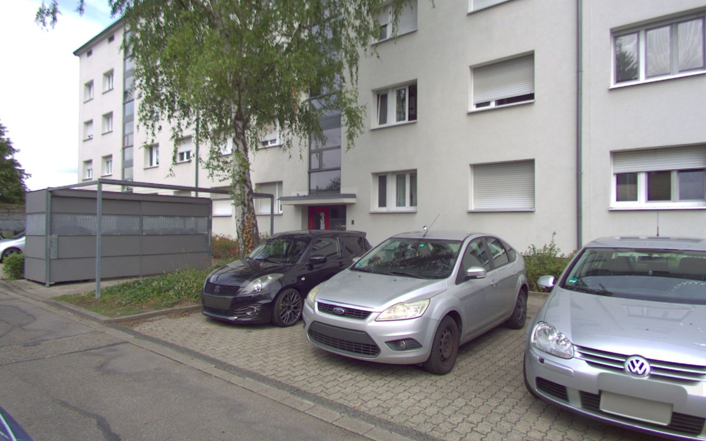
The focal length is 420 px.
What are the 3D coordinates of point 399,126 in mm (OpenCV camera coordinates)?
(1467, -2908, 13323)

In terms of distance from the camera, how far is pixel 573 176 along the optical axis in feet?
34.0

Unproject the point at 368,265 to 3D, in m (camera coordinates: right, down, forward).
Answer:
(0.21, 0.61, 5.80)

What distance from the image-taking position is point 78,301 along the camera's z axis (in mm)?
7662

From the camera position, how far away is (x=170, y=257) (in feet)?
39.2

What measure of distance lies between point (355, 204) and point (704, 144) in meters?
9.03

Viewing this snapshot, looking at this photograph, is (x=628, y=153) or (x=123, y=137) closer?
(x=628, y=153)

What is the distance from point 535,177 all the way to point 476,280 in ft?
23.5

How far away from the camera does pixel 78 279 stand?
1008 cm

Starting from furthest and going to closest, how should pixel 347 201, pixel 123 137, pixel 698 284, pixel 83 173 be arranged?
pixel 83 173
pixel 123 137
pixel 347 201
pixel 698 284

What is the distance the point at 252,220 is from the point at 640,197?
8.79 m

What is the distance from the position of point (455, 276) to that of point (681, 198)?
7592 mm

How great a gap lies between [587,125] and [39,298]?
12.8m

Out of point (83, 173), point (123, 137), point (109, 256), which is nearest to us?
point (109, 256)

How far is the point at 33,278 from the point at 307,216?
350 inches

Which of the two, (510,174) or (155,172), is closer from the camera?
(510,174)

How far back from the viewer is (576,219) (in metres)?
10.3

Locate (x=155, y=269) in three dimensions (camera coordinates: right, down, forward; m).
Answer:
(-5.61, 1.37, 11.58)

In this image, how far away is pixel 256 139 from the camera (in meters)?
13.4

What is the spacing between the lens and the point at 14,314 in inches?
274

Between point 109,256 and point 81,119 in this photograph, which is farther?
point 81,119

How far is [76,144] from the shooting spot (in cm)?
3008

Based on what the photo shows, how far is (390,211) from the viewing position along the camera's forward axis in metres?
13.8
